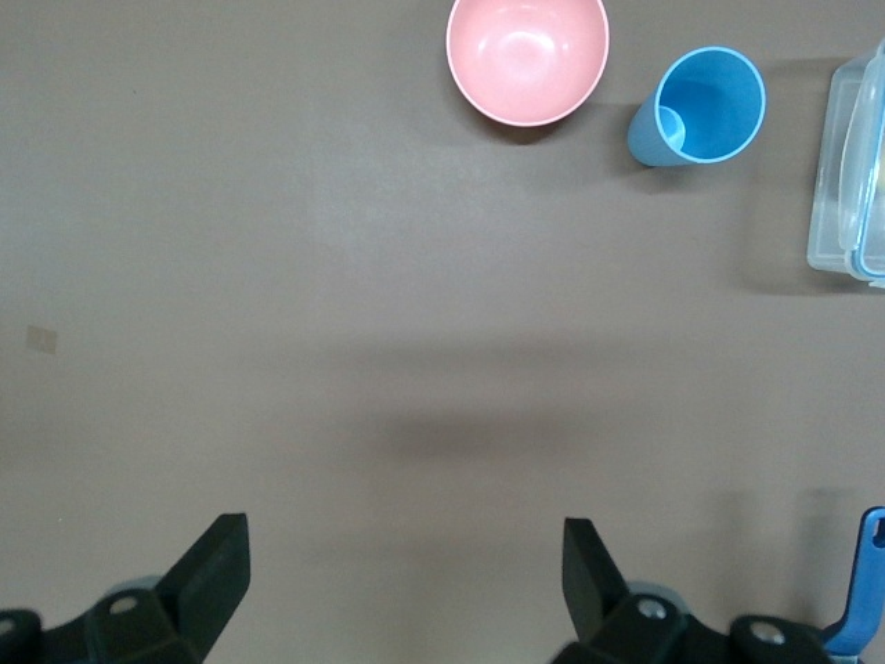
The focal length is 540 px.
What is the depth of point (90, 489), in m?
0.558
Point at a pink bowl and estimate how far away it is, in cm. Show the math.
Position in the image: (527, 58)
Opposite edges: (448, 62), (604, 62)
Apparent size = 604 - 448 = 156 px
Physical size ≈ 13.0 cm
Distance = focal length * physical size / apparent size = 540 * 13.0 / 156 = 45.0 cm
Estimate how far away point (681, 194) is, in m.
0.505
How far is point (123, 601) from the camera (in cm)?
10.7
